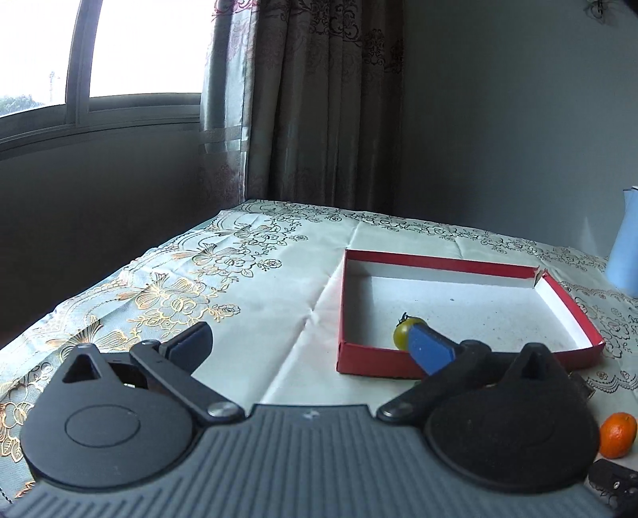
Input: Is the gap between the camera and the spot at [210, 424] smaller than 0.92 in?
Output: No.
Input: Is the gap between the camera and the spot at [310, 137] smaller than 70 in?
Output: Yes.
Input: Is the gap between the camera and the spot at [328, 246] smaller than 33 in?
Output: Yes.
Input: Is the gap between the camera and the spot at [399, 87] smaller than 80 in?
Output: Yes.
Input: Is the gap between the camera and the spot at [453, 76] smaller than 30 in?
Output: No.
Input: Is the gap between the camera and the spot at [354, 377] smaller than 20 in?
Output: Yes.
